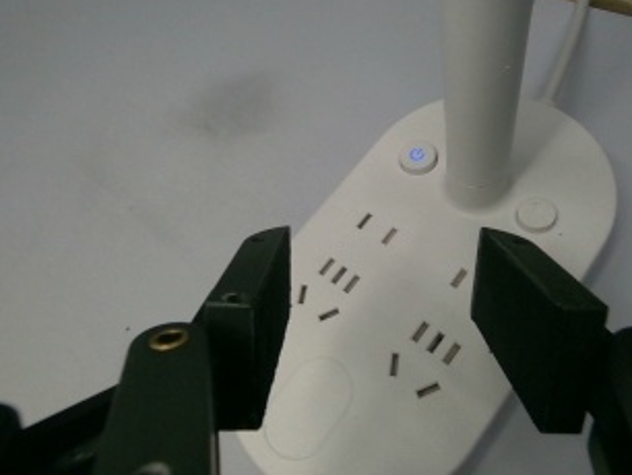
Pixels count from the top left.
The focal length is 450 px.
Prompt: A vertical line sweeps across the photo from right to left. Which does it reach last, the plain round button located at (538, 215) or the small round power button located at (420, 157)?
Response: The small round power button

Prompt: If this photo were printed and then turned round through a half circle, which side would the plain round button located at (538, 215) be on, left or right?
Response: Left

